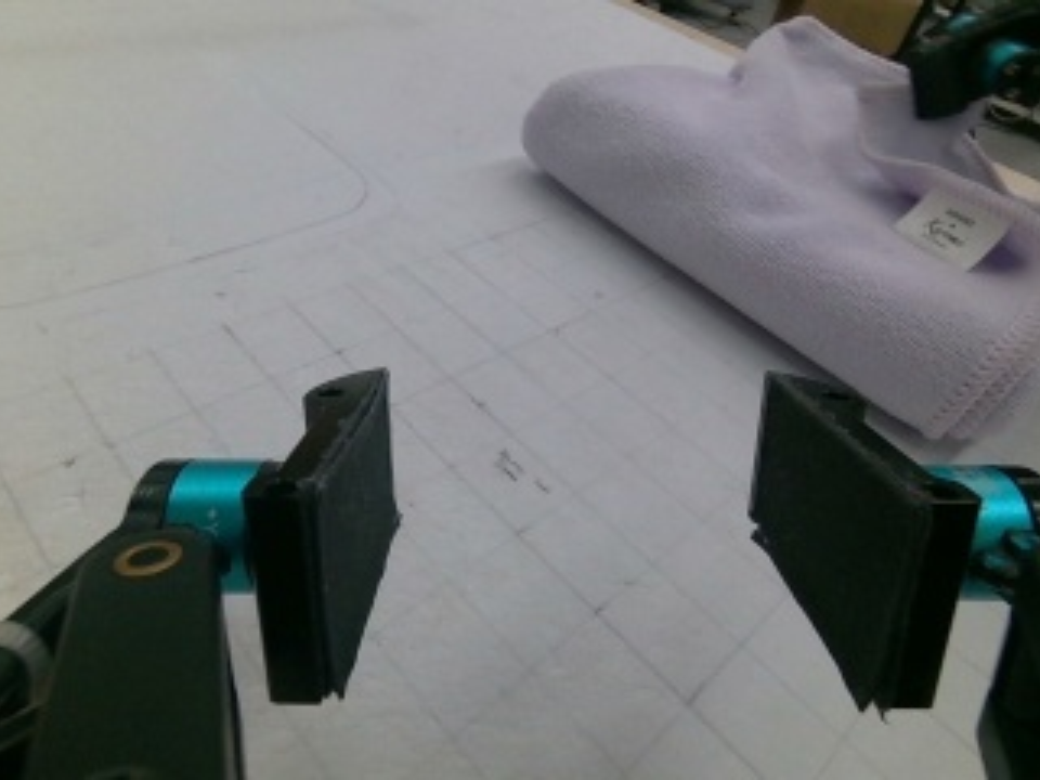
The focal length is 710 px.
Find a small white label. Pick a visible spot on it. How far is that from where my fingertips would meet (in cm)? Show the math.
Where the fingertips would meet: pixel (567, 436), depth ≈ 11.4 cm
Small white label: pixel (950, 225), depth ≈ 22.5 cm
Forward = object depth − fingertip depth = 22.5 − 11.4 = 11.1 cm
Right of the fingertips ≈ 13.2 cm
Down from the fingertips ≈ -6.0 cm
Straight-line distance = √(forward² + right² + down²) = √(11.1² + 13.2² + (-6.0)²) = 18.3 cm
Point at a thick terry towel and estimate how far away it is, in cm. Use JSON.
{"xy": [762, 167], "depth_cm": 23.6}
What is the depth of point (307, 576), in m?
0.07
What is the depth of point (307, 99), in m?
0.30
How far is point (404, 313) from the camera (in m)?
0.21
